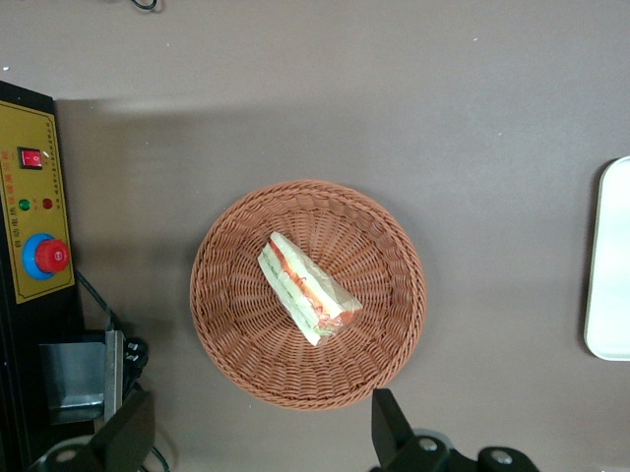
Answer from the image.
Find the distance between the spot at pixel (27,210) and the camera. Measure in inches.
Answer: 17.8 inches
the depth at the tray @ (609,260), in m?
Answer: 0.497 meters
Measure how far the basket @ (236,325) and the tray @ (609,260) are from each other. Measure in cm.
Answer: 50.5 centimeters
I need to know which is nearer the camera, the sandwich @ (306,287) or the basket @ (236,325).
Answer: the sandwich
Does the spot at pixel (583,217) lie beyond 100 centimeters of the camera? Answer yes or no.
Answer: no
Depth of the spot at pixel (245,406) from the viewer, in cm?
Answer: 56.1 centimeters
